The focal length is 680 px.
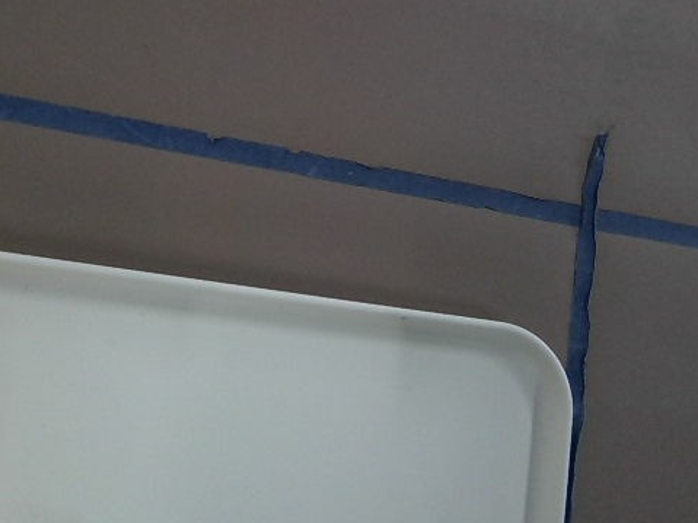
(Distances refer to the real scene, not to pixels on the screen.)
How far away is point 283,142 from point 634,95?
16.5cm

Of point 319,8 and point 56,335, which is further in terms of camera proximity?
point 319,8

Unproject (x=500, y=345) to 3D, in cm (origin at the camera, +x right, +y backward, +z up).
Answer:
(6.2, -28.0, -3.5)

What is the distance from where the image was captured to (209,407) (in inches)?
9.91

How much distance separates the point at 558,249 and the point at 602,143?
53 mm

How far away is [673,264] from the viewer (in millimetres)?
311

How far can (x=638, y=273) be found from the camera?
0.31m

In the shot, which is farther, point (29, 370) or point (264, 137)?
point (264, 137)

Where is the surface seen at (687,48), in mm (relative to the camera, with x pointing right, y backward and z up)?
(159, -323, 100)

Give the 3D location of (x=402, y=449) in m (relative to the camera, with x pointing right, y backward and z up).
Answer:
(0.021, -0.269, -0.074)

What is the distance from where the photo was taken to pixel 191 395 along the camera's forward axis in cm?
25.0

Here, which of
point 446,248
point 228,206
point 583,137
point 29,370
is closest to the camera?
point 29,370

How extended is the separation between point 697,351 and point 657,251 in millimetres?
49

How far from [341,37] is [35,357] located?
172mm

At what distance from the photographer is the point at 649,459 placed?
299 millimetres

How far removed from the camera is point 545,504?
27.8 centimetres

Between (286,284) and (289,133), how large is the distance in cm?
6.1

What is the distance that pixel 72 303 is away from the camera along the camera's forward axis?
0.795ft

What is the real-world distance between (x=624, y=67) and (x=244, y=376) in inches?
8.63

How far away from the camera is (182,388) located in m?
0.25

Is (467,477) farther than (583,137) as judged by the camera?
No

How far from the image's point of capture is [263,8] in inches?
10.73

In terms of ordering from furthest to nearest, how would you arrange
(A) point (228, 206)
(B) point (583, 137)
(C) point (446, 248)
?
1. (B) point (583, 137)
2. (C) point (446, 248)
3. (A) point (228, 206)
